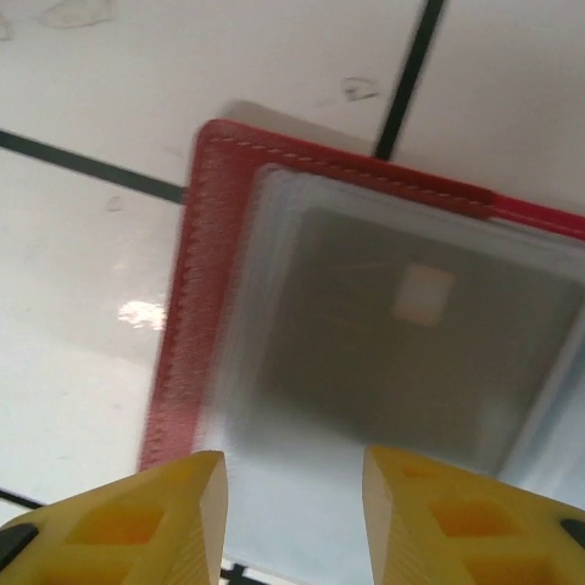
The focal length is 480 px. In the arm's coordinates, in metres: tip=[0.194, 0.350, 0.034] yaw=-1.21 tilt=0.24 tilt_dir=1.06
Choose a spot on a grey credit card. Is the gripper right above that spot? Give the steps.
Grey credit card: at (418, 329)
Spot straight below the gripper: (304, 432)
Offset right in the image ≈ 0.023 m
Offset up in the image ≈ 0.025 m
Image right, in the arm's axes = (cos(yaw), sin(yaw)) = (cos(-1.21), sin(-1.21)) = (0.353, -0.936)
Image up, in the arm's axes = (-sin(yaw), cos(yaw)) = (0.936, 0.353)
Move = offset right · image right + offset up · image up = 0.023 · (0.353, -0.936) + 0.025 · (0.936, 0.353) = (0.032, -0.013) m
New position = tip + move = (0.194, 0.350) + (0.032, -0.013) = (0.226, 0.337) m
Length of the move = √(0.032² + (-0.013)²) = 0.035 m
Lined up (within 0.02 m)? 0.035 ≥ 0.02, so no
